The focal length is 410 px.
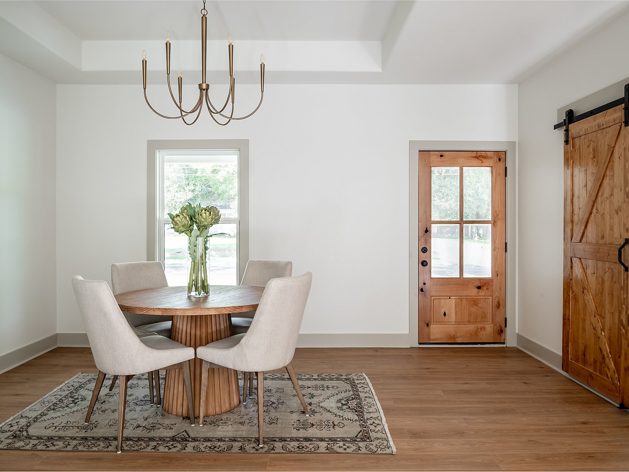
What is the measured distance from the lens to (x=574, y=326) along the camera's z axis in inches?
129

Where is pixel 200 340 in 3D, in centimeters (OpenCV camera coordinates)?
(-72, 66, 257)

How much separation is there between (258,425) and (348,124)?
292cm

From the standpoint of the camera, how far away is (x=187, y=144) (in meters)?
4.15

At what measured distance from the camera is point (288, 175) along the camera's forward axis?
13.7ft

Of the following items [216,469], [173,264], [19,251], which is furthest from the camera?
[173,264]

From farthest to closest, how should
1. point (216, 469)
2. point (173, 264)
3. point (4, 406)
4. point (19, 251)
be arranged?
point (173, 264) > point (19, 251) > point (4, 406) > point (216, 469)

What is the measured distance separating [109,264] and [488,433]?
3.63 meters

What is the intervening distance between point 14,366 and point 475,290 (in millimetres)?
4329

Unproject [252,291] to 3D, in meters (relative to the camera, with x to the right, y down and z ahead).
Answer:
(-0.44, 0.39, 2.88)

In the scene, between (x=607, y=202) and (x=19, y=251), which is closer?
(x=607, y=202)

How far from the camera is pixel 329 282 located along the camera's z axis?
422cm

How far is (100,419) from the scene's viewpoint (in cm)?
250

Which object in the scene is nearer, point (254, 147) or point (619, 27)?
point (619, 27)

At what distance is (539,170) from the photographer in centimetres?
386

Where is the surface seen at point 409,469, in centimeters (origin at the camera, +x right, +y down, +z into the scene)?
(47, 116, 207)

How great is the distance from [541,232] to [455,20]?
2.04m

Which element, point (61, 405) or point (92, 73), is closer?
point (61, 405)

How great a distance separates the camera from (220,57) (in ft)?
12.3

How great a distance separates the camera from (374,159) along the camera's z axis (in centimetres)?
421

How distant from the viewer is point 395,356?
391cm

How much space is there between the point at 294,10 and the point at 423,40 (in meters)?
1.03

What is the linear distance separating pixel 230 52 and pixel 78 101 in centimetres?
251
